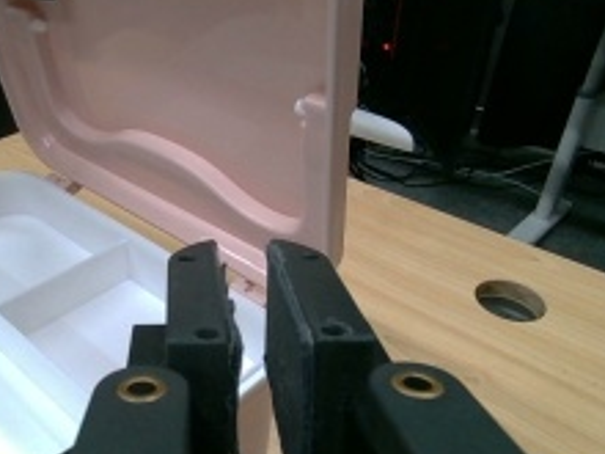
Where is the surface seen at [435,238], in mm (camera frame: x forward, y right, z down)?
(549, 113, 10)

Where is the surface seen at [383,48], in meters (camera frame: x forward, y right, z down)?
(2.126, 0.262, -0.604)

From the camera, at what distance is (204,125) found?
0.810 ft

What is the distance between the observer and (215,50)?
0.220 metres

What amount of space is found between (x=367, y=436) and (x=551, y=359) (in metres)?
0.399

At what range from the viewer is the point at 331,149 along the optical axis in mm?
195

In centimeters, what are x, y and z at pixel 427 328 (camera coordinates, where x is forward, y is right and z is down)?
(44.6, 8.6, 7.3)

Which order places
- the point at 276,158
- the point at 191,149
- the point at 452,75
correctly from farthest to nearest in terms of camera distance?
the point at 452,75
the point at 191,149
the point at 276,158

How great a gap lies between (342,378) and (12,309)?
211 mm

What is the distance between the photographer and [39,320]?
256mm

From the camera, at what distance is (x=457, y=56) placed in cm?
215.2

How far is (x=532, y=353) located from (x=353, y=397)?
393mm

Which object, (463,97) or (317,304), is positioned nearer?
(317,304)

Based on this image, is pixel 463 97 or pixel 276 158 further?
pixel 463 97

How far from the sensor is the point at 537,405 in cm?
39.6

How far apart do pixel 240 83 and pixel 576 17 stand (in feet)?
6.687

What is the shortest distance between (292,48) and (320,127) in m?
0.027

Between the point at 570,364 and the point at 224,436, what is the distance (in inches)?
16.01

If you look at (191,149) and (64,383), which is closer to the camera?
(64,383)

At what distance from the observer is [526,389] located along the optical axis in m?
0.407

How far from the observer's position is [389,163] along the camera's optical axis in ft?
7.050

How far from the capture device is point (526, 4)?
79.78 inches

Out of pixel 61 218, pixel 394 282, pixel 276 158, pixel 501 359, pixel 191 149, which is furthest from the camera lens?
pixel 394 282
